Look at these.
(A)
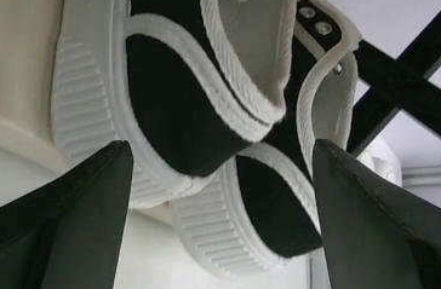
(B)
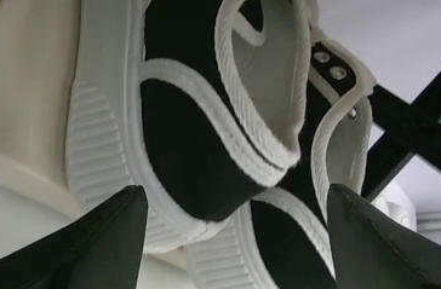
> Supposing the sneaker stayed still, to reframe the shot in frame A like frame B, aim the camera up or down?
up
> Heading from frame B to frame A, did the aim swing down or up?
down
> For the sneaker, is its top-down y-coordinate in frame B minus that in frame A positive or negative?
positive
